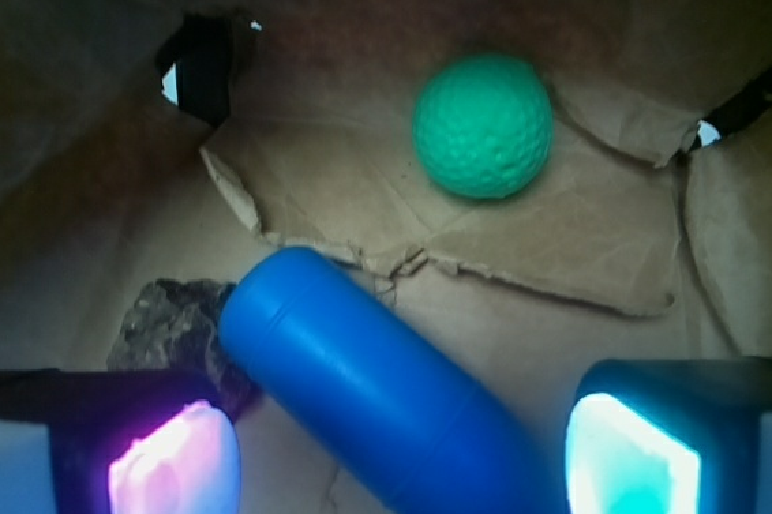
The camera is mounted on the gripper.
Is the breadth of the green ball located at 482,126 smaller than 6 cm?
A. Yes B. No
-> A
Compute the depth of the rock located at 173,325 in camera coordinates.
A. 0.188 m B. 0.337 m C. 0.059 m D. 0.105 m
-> D
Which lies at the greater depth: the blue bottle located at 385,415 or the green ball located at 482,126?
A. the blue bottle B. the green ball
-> B
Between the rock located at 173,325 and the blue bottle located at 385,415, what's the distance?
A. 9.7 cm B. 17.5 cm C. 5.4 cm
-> C
